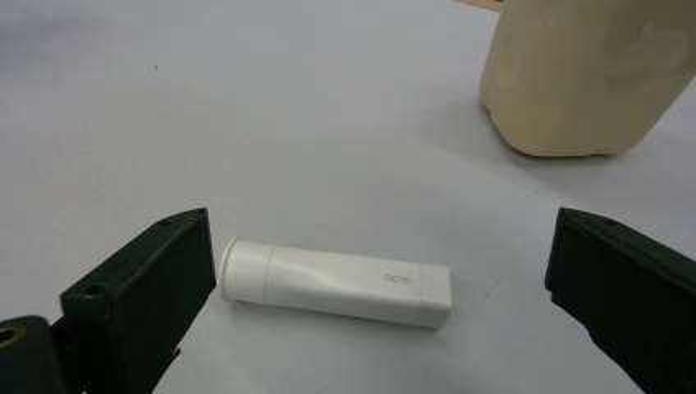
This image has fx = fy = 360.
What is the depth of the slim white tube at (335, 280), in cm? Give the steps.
Physical span ≈ 2.2 cm
Edges: (331, 312), (339, 255)
Span in the image = √((339 − 331)² + (312 − 255)²) = 58 px
Depth = focal length × physical span ÷ span in the image = 360 × 2.2 ÷ 58 = 13.7 cm
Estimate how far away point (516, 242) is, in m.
0.172
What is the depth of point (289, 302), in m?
0.137
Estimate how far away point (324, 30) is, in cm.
33.7
